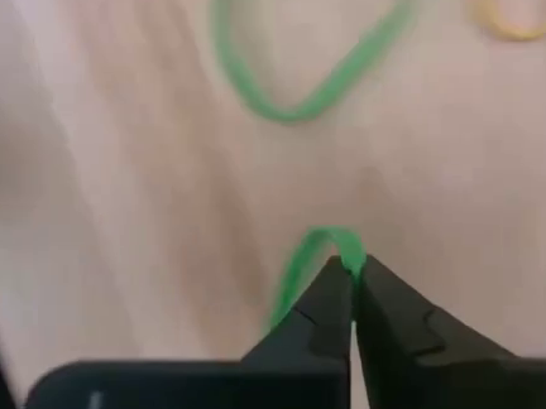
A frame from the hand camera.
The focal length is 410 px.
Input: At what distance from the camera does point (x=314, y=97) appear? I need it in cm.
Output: About 11.1 centimeters
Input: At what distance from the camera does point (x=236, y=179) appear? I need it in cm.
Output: About 11.6 centimeters
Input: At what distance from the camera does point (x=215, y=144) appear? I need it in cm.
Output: About 11.6 centimeters
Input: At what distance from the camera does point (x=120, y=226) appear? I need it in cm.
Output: About 12.1 centimeters
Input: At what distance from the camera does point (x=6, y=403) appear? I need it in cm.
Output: About 13.2 centimeters
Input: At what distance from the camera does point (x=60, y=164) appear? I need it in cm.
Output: About 12.1 centimeters
